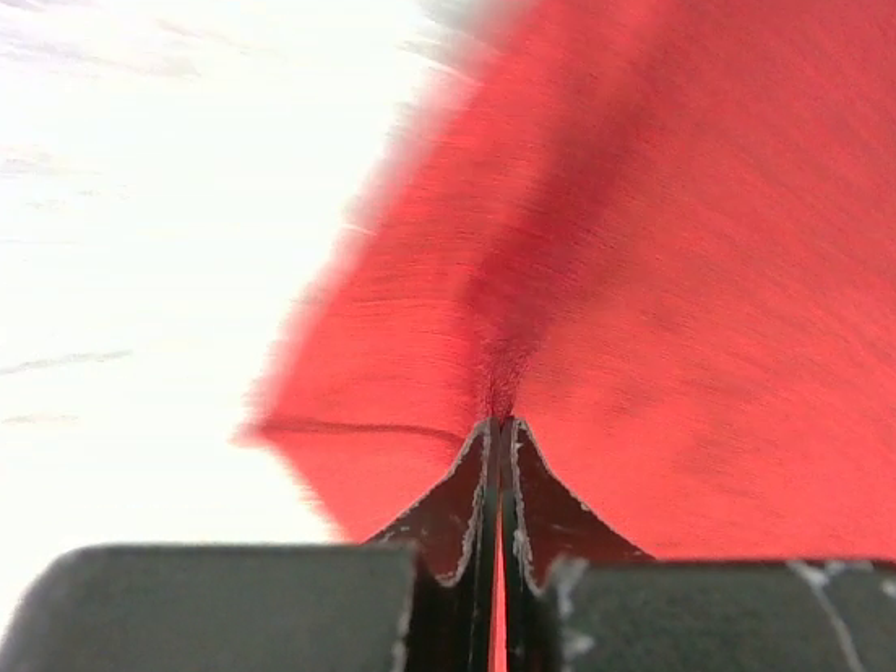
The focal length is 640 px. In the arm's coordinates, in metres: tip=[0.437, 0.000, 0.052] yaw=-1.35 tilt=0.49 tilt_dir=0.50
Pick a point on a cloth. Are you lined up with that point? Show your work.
Cloth: at (706, 237)
Where the gripper would land: (525, 358)
Offset right in the image ≈ 0.050 m
Offset up in the image ≈ 0.036 m
Image right, in the arm's axes = (cos(yaw), sin(yaw)) = (cos(-1.35), sin(-1.35)) = (0.219, -0.976)
Image up, in the arm's axes = (-sin(yaw), cos(yaw)) = (0.976, 0.219)
Move = offset right * image right + offset up * image up = 0.050 * (0.219, -0.976) + 0.036 * (0.976, 0.219) = (0.046, -0.041) m
Target = tip + move = (0.437, 0.000) + (0.046, -0.041) = (0.483, -0.041) m
Distance to move = sqrt(0.046^2 + (-0.041)^2) = 0.062 m
Lined up (within 0.02 m)? 0.062 >= 0.02, so no
